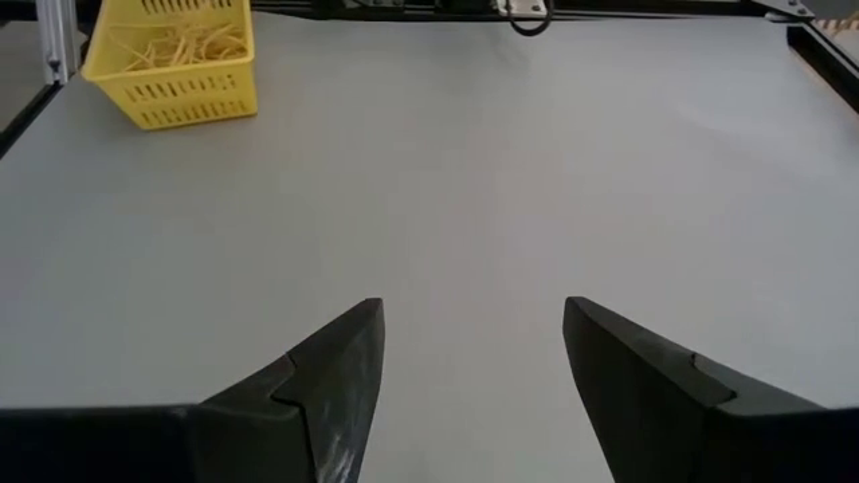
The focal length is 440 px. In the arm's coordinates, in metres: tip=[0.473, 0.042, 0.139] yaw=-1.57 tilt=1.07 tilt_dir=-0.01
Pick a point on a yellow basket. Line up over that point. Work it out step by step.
Yellow basket: pixel (176, 97)
Where the gripper would land: (449, 461)
Gap right in the image ≈ -0.202 m
Gap up in the image ≈ 0.232 m
Image right, in the arm's axes = (cos(yaw), sin(yaw)) = (cos(-1.57), sin(-1.57)) = (0.001, -1.000)
Image up, in the arm's axes = (-sin(yaw), cos(yaw)) = (1.000, 0.001)
Move = gap right · image right + gap up · image up = -0.202 · (0.001, -1.000) + 0.232 · (1.000, 0.001) = (0.232, 0.202) m
New position = tip + move = (0.473, 0.042) + (0.232, 0.202) = (0.705, 0.244) m
Length of the move = √(0.232² + 0.202²) = 0.308 m
Lined up to begin with (within 0.02 m)? 0.308 ≥ 0.02, so no
